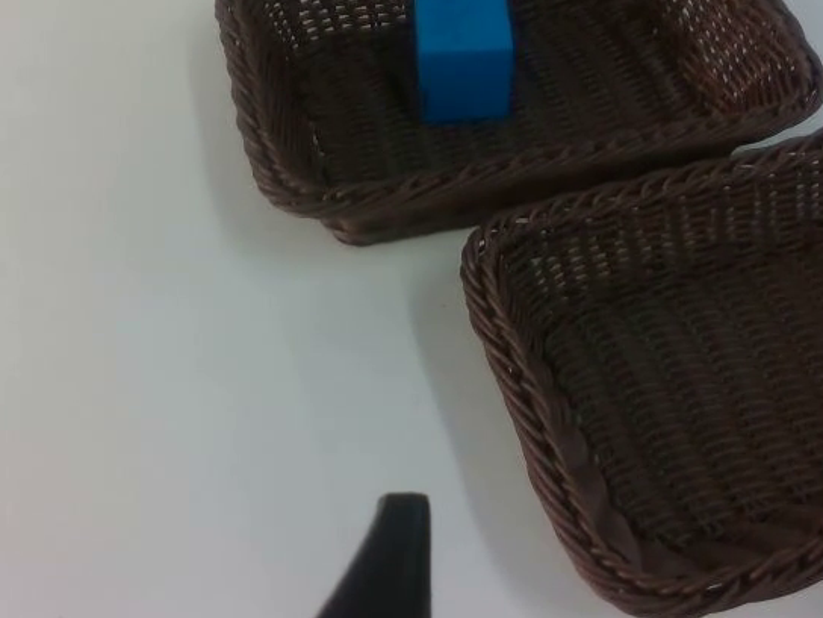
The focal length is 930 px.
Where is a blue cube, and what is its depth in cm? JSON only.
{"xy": [465, 41], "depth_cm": 48.1}
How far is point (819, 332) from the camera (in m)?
0.455
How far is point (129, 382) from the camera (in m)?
0.456
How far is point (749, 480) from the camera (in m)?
0.414
